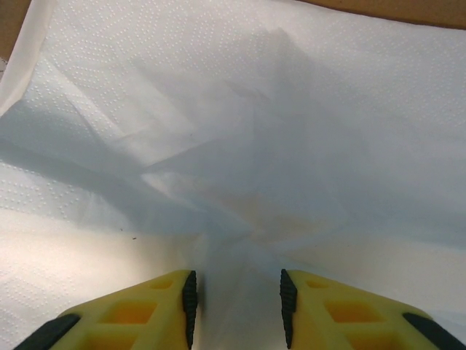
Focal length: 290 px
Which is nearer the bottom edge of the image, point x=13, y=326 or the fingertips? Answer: point x=13, y=326
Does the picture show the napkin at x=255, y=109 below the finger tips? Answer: no
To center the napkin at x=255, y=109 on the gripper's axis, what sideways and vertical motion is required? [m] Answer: right: 0.006 m and up: 0.048 m
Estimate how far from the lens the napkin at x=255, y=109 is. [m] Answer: 0.108 m
